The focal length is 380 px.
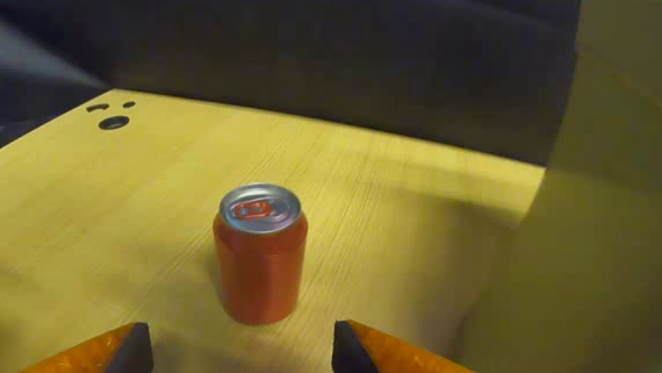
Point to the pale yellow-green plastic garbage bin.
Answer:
(659,208)

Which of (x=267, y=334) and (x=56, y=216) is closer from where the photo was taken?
(x=267, y=334)

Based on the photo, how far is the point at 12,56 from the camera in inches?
20.25

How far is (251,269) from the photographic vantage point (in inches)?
9.27

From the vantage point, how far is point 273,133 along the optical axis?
22.19 inches

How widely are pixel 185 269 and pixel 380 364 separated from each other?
26.1 cm

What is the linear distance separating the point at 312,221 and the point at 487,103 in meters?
0.302

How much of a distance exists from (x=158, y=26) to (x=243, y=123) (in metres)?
0.228

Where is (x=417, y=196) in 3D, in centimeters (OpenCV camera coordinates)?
(11.0, 1.5, 46.4)

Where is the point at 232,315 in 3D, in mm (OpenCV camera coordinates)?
(-75, 121, 281)

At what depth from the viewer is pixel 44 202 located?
0.359 meters

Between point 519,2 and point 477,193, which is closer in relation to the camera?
point 519,2

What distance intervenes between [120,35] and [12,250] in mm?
434

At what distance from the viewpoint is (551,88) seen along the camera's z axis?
0.411 m

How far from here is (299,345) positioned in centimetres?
27.4

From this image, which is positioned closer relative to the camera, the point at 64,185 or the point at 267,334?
the point at 267,334

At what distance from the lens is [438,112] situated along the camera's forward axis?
517 mm

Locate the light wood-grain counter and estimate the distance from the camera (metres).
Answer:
(55, 231), 0.326 metres

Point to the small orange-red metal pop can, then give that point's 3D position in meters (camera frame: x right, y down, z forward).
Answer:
[260,255], at (-0.043, 0.049, 0.227)

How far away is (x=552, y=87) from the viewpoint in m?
0.407
